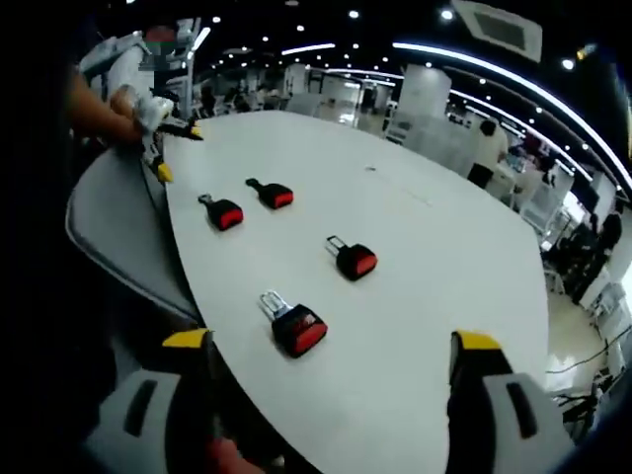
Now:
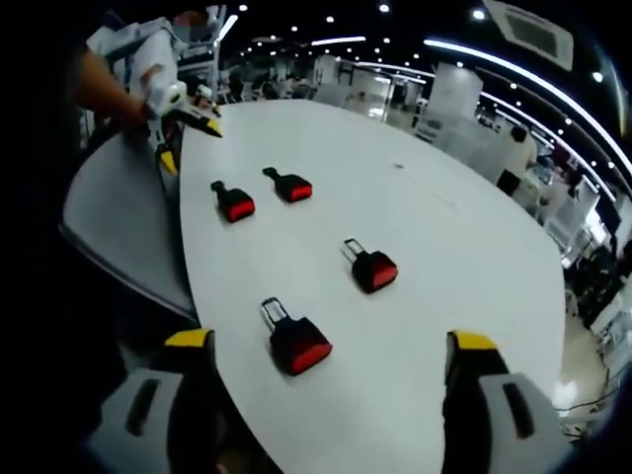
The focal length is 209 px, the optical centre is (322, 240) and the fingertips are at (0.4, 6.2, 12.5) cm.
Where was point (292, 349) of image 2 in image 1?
[292, 334]
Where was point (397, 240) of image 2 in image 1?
[375, 234]
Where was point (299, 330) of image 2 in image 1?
[297, 315]
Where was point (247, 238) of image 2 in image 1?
[238, 244]
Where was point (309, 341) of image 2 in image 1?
[307, 324]
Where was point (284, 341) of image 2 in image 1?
[284, 326]
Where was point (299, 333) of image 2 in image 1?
[297, 318]
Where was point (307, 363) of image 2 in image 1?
[307, 345]
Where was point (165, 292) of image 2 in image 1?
[169, 295]
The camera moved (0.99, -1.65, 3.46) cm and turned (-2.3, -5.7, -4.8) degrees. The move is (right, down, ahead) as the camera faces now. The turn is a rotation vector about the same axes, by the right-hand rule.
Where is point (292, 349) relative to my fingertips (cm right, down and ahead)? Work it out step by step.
In image 1: (292, 334)
Lens distortion: too large to triangulate
Estimated depth: about 17.4 cm
Right of the camera: about -2.8 cm
Down from the camera: about 10.1 cm
From the fingertips = (right, down, depth) - fingertips = (-2.8, 10.1, 17.4) - (0.4, 6.2, 12.5) = (-3.2, 3.9, 4.9) cm
Between the fingers? no
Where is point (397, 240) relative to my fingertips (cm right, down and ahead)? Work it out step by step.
In image 1: (375, 234)
Lens distortion: small
Corrected for the turn = (375, 234) rotated by (2.3, 5.7, 4.8) degrees = (399, 231)
Shift in y = 231 - 240 = -9 px, too small to triangulate
Estimated depth: about 34.6 cm
Right of the camera: about 13.0 cm
Down from the camera: about -0.1 cm
From the fingertips = (right, down, depth) - fingertips = (13.0, -0.1, 34.6) - (0.4, 6.2, 12.5) = (12.6, -6.3, 22.1) cm
Between the fingers? no
